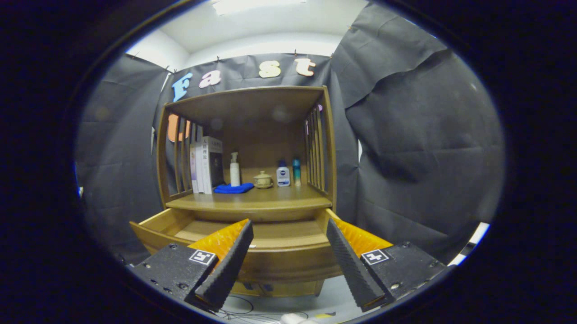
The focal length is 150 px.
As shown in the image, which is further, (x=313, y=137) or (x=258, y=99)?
(x=313, y=137)

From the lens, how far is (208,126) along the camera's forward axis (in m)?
0.66

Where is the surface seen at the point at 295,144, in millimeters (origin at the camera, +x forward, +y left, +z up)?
(736, -17, 119)

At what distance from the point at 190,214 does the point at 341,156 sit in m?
1.07

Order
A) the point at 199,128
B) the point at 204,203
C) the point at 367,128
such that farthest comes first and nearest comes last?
1. the point at 367,128
2. the point at 199,128
3. the point at 204,203

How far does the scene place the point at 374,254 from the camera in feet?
0.20

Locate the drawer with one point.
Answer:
(270,258)

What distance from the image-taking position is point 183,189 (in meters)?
0.48

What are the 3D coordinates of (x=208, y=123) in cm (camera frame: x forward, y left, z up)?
(61.3, 42.2, 23.9)

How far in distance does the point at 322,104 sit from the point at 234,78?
119.7cm

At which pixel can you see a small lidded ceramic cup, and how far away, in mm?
(263,180), 643 mm

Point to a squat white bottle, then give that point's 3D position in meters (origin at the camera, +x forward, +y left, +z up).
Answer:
(282, 175), at (0.695, 0.046, -0.057)

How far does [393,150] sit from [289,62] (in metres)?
1.39

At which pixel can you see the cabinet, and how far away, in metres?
(248, 148), 0.708 metres

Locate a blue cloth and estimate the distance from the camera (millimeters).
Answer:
(233, 190), 560 millimeters

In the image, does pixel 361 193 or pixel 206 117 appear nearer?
pixel 206 117

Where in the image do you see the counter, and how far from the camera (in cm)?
(252, 200), 45.7 cm

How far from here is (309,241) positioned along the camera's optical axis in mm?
333

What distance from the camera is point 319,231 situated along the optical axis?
0.40 m

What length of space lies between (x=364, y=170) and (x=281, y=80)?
116.7cm

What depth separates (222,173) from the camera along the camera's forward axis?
26.56 inches

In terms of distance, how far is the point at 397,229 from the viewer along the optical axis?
0.52 metres

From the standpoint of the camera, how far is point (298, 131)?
73.6cm
